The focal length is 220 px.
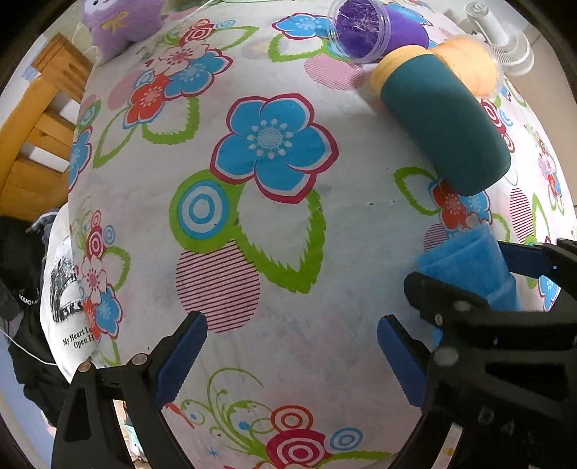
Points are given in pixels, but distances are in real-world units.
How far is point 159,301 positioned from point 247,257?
0.240 ft

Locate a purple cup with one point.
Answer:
[367,28]

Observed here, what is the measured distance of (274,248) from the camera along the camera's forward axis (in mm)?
135

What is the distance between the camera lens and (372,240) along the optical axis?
0.439 feet

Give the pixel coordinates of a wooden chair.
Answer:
(39, 118)

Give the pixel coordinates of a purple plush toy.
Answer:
(122, 21)

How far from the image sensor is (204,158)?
141 mm

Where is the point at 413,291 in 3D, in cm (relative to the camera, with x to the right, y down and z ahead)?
(6.1, 2.0, 9.7)

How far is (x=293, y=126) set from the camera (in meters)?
0.14

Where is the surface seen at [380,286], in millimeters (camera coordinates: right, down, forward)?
(57, 22, 132)

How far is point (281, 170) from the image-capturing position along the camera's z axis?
139mm

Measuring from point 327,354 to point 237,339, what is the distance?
0.06 metres

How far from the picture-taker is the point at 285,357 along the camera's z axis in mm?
130

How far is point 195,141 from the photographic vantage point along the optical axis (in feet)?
0.47

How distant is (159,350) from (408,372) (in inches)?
3.95

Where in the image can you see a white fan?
(505, 46)

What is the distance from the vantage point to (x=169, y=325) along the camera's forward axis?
0.13m

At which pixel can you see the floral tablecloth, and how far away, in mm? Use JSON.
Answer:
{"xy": [267, 152], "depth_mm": 140}

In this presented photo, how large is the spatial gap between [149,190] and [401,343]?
0.19 meters
